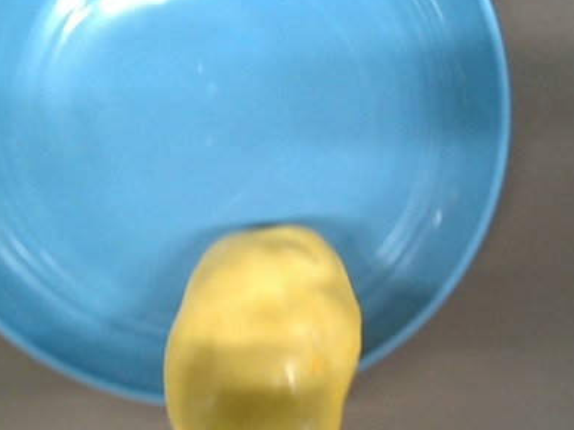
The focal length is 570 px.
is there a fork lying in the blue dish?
no

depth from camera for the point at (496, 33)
17.8 cm.

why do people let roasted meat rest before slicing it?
so it keeps its juices

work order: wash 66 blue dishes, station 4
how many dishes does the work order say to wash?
66 dishes

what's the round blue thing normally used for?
holding or serving food

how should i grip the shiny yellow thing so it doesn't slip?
gently but firmly, around its sides

